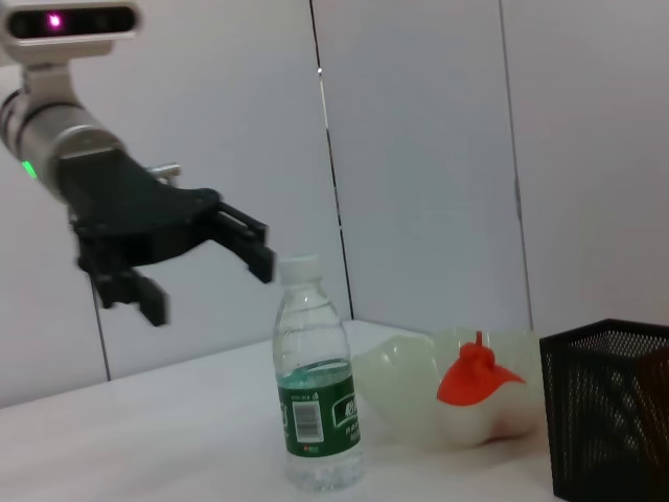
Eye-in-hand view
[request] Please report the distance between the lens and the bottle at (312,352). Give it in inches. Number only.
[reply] 18.5
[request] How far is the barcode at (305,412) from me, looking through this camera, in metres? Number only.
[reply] 0.469
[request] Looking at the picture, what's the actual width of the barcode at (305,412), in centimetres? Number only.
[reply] 2.0
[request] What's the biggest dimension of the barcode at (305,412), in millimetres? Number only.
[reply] 30
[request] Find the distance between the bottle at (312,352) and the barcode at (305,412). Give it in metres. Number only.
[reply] 0.044
